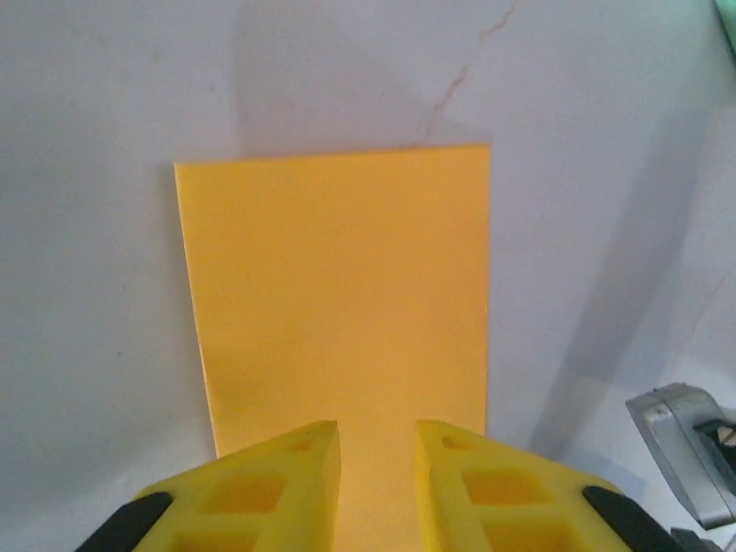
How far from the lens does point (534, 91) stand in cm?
15.2

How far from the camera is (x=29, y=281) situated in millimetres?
78

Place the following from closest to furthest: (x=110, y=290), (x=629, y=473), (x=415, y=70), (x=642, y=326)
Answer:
1. (x=110, y=290)
2. (x=415, y=70)
3. (x=642, y=326)
4. (x=629, y=473)

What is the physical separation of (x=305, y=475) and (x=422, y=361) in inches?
3.10

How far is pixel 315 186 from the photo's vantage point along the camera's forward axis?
0.357 feet

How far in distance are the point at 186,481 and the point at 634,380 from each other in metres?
0.254

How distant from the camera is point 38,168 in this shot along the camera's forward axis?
0.250ft

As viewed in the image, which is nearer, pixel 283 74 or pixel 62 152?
pixel 62 152

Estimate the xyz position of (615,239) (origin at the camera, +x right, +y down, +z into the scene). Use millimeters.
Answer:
(114, -16, 206)

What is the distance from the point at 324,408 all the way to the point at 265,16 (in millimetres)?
95

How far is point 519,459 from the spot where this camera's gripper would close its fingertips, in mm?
32

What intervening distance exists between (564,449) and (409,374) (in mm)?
120

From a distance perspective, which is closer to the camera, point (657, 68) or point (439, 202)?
point (439, 202)

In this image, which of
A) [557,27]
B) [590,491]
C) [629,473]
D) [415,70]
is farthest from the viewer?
[629,473]

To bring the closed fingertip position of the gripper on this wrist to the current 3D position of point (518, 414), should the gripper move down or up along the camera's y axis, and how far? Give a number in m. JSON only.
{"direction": "down", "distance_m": 0.022}

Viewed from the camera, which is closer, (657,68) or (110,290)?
(110,290)

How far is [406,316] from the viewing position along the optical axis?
0.442 feet

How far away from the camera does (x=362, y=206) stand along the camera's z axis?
0.118 m

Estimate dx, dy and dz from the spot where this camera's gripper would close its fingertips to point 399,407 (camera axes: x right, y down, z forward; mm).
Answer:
(8, 6, 47)

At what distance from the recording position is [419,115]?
12.4 centimetres

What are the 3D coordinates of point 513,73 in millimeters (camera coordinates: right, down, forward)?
(46, -65, 144)

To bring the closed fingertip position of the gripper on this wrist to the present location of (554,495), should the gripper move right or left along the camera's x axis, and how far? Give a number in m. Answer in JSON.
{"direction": "right", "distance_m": 0.024}

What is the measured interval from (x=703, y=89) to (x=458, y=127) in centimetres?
18.8

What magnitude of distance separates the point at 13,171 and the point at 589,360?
0.726 feet

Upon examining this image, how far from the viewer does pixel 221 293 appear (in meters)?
0.099

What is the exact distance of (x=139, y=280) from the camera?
0.089m

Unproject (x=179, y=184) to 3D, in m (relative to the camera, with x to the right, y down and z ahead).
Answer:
(-0.038, -0.018, 0.090)
